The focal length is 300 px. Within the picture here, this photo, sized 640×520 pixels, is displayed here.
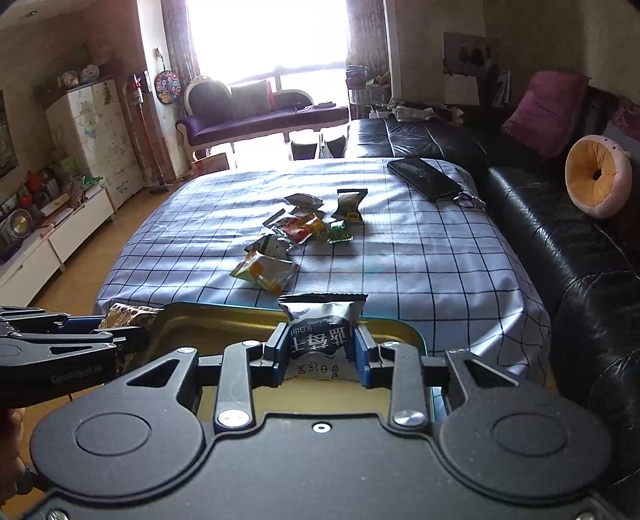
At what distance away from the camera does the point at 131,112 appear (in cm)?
214.8

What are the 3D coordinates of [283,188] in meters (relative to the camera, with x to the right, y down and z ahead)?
(-0.080, -0.144, 0.578)

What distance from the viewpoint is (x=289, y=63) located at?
104.31 inches

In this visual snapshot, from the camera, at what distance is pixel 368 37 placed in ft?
7.036

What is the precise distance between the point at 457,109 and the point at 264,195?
1.927 m

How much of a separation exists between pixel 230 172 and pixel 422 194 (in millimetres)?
450

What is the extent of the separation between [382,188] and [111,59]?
10.148 ft

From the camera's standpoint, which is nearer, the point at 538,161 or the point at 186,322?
the point at 186,322

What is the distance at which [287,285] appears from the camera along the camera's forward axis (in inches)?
14.63

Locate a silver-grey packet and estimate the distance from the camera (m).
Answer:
[322, 331], 0.129 m

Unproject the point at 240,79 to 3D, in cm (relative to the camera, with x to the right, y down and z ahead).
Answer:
(-91.4, -200.4, 275.0)

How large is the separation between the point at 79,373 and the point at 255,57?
3.426 metres

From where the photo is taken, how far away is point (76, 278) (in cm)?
153.6

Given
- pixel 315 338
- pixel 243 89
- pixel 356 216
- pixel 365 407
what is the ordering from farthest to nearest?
pixel 243 89
pixel 356 216
pixel 365 407
pixel 315 338

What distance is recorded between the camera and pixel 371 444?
0.049 metres

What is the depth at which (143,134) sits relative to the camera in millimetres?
2296

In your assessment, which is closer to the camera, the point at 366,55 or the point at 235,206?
the point at 235,206

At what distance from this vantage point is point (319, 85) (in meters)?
2.786
